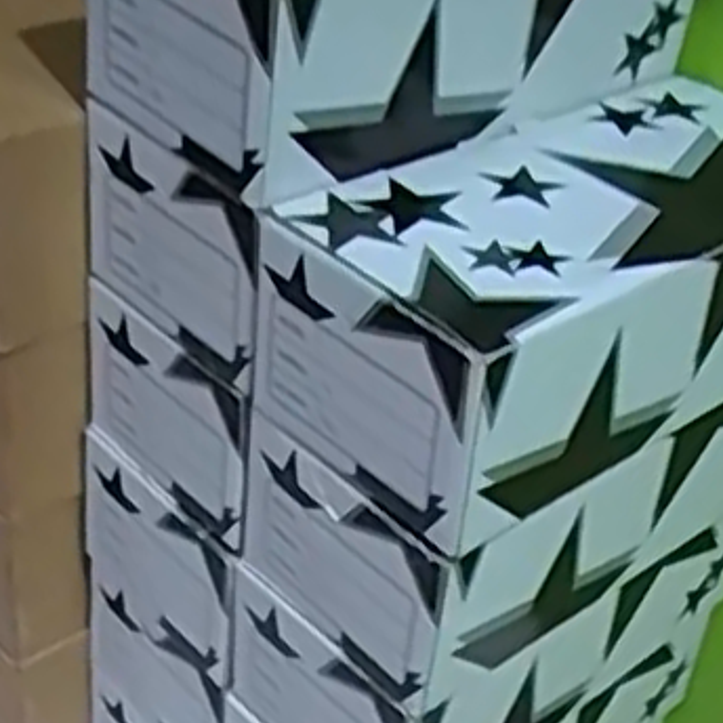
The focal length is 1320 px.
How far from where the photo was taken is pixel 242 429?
57.5 cm

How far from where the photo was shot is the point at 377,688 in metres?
0.560

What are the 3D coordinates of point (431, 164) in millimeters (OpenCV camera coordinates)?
(30, -84, 564)

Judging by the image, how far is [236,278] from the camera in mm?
537

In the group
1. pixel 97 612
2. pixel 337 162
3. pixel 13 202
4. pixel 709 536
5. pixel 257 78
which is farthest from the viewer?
pixel 97 612

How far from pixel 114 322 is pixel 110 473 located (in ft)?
0.298

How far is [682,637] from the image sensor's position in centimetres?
74.9

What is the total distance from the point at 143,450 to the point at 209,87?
0.216m

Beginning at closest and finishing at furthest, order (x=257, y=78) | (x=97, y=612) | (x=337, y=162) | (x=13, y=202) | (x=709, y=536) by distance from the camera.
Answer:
(x=257, y=78)
(x=337, y=162)
(x=13, y=202)
(x=709, y=536)
(x=97, y=612)

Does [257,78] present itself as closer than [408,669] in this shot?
Yes

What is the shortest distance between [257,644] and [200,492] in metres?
0.078

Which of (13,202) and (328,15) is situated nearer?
(328,15)

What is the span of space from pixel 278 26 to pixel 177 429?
225 millimetres

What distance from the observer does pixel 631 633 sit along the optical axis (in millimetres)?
681

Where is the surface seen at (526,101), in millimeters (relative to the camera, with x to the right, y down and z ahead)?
(74, -117, 592)

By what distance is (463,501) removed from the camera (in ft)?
1.568

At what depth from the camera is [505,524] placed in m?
0.508

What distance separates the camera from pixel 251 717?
26.13 inches

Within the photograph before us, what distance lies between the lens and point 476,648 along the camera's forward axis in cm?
55.2

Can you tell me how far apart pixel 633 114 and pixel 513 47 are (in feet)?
0.268

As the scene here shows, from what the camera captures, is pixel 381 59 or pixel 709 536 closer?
pixel 381 59

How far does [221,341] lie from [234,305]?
0.078 feet

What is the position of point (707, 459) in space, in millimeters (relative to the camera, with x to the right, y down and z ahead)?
(163, 46, 615)
